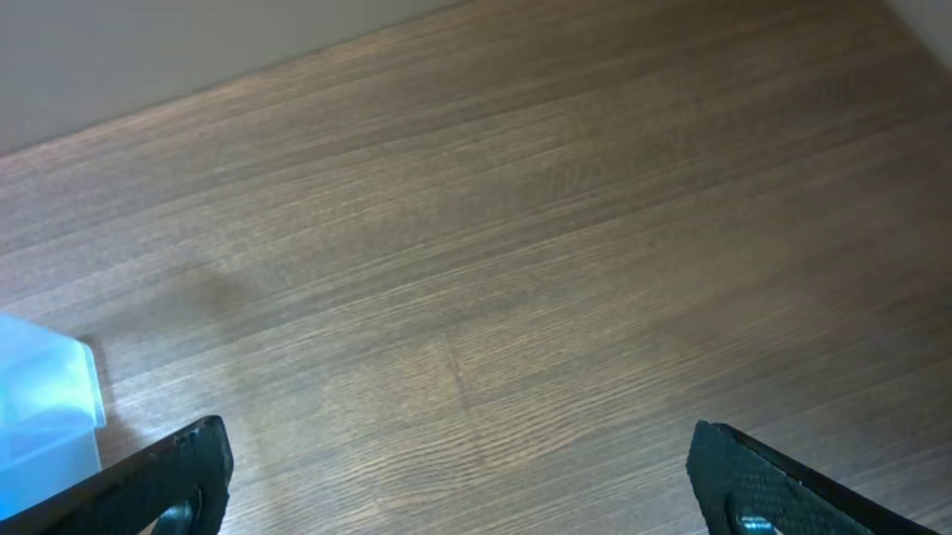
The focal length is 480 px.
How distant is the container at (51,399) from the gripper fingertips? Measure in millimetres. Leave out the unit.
348

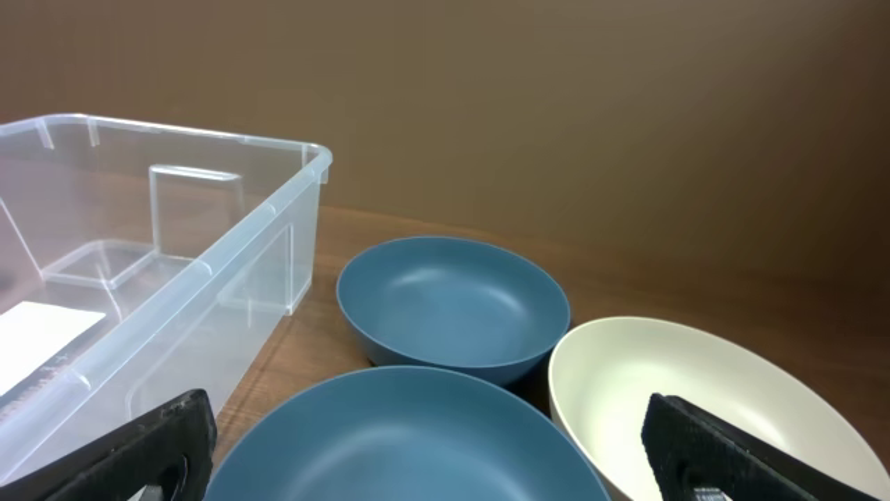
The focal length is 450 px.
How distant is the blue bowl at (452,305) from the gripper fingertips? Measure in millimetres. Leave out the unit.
362

